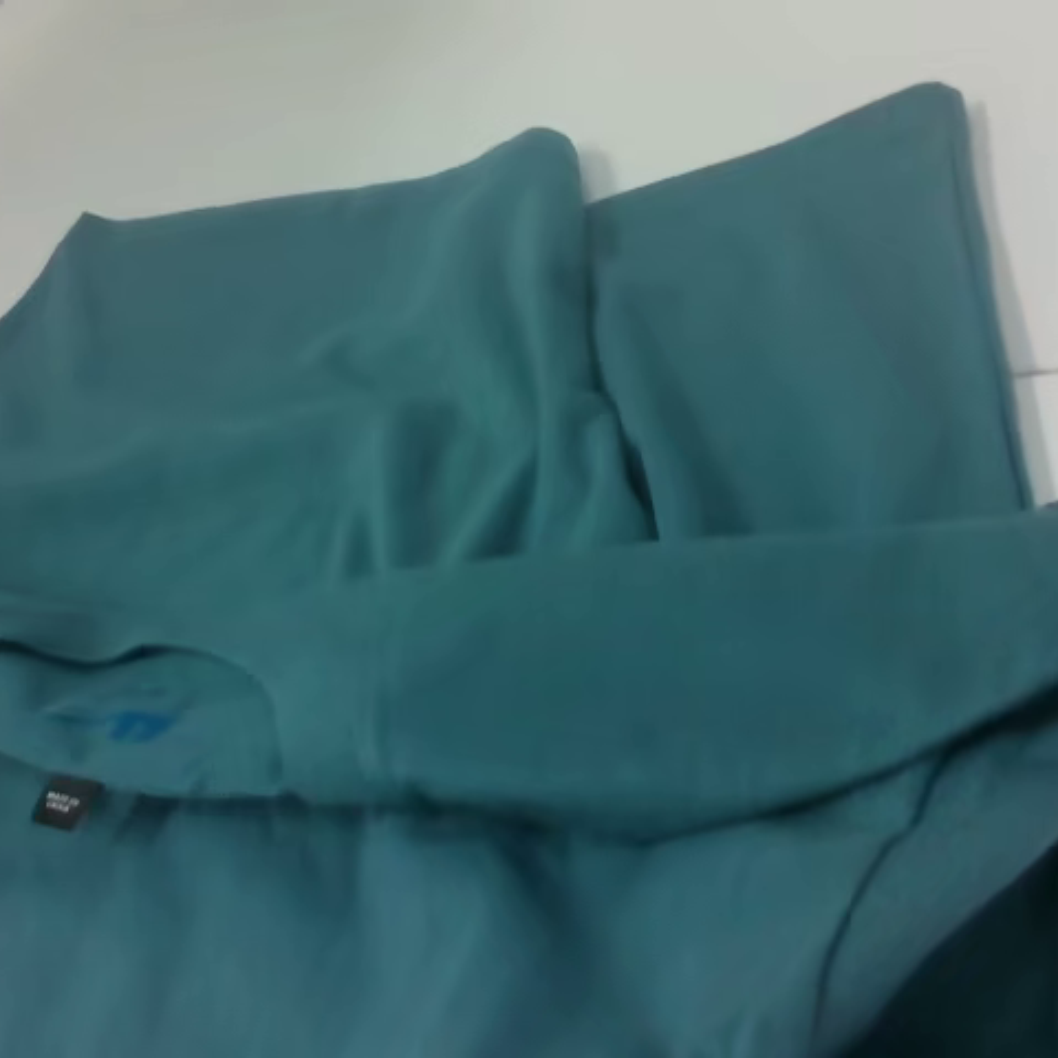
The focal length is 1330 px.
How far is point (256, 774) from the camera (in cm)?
35.2
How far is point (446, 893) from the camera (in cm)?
29.9
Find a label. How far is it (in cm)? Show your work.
Pixel: (60, 805)
Edges: (61, 830), (74, 778)
Span in the image = sqrt((74 - 61)^2 + (830 - 778)^2) = 54 px
Actual span ≈ 1.5 cm
Distance from the camera = focal length * actual span / span in the image = 1330 * 1.5 / 54 = 36.9 cm
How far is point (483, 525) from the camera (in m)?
0.387
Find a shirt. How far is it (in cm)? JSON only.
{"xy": [386, 554], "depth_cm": 39.0}
